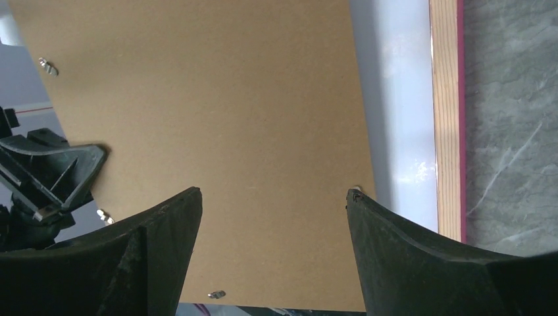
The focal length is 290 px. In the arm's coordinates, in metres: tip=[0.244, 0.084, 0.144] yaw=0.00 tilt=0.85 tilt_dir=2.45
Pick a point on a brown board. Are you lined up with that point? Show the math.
Brown board: at (210, 85)
Spot straight below the gripper: (366, 144)
Error right in the image ~ -0.119 m
Error up in the image ~ 0.040 m
Image right, in the arm's axes = (cos(yaw), sin(yaw)) = (cos(0.00), sin(0.00)) = (1.000, 0.000)
Image up, in the arm's axes = (-sin(yaw), cos(yaw)) = (0.000, 1.000)
Move = error right * image right + error up * image up = -0.119 * (1.000, 0.000) + 0.040 * (0.000, 1.000) = (-0.119, 0.040) m
Goal = tip + move = (0.244, 0.084) + (-0.119, 0.040) = (0.125, 0.124) m
Distance to move = sqrt((-0.119)**2 + 0.040**2) = 0.126 m
Lined up (within 0.02 m)? 0.126 >= 0.02, so no
